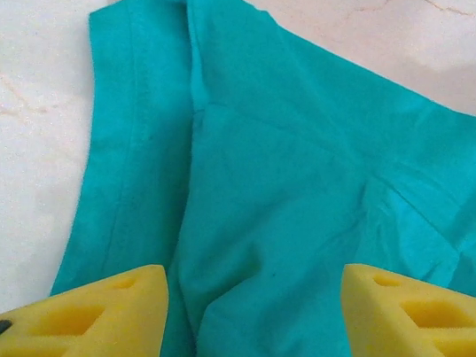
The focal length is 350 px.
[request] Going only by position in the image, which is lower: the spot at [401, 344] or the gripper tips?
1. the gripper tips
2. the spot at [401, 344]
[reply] 2
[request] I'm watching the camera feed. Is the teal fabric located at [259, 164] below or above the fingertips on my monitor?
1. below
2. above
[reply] 2
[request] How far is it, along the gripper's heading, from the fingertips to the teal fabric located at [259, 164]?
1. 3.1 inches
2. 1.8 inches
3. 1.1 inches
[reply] 1
